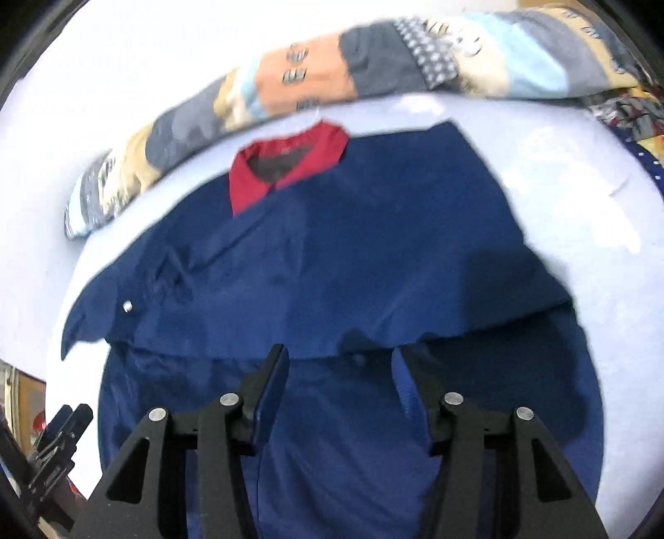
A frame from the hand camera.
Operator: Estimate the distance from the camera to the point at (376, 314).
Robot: 7.1 in.
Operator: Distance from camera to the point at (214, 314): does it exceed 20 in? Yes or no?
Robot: No.
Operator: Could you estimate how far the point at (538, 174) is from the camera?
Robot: 7.7 in.
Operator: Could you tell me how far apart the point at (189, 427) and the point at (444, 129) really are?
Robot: 13.8 in.
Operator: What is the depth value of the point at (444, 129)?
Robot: 9.8 in.
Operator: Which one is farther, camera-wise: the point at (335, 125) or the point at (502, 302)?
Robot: The point at (335, 125).
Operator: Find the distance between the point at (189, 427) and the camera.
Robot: 2.5 in.
